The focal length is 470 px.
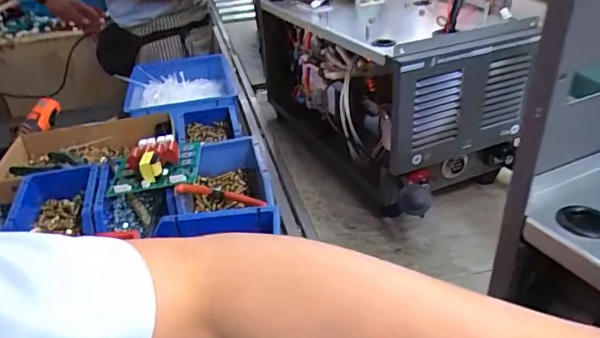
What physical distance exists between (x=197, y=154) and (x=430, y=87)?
1.081ft

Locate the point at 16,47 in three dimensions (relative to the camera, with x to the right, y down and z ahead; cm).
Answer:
(-102.5, -43.9, 171.3)

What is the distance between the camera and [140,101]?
1011mm

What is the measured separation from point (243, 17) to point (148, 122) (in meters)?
1.193

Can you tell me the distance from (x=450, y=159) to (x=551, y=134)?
1.245 ft

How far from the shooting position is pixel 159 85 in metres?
1.062

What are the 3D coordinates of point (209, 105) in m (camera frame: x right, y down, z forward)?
(-0.165, -0.116, 0.863)

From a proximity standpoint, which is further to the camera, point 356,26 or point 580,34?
point 356,26

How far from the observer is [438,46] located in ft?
1.850

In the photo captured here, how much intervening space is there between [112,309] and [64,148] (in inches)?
27.91

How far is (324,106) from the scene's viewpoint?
0.835 m

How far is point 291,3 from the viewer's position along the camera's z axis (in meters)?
0.854

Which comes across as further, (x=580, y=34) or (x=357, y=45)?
(x=357, y=45)

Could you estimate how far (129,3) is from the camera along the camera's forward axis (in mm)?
1216

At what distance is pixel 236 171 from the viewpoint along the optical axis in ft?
2.384

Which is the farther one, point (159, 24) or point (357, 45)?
point (159, 24)

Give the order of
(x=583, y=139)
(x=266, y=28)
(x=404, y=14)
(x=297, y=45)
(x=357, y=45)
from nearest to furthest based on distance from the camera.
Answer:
(x=583, y=139) → (x=357, y=45) → (x=404, y=14) → (x=297, y=45) → (x=266, y=28)

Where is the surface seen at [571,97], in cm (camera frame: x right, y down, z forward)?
(15.8, -4.2, 27.5)

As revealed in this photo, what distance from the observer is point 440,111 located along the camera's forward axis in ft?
2.012

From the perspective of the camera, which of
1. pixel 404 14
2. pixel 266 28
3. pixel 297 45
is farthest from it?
pixel 266 28

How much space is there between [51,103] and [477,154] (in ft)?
2.680

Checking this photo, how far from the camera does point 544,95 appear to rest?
0.251 meters

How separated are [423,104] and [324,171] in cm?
26.2
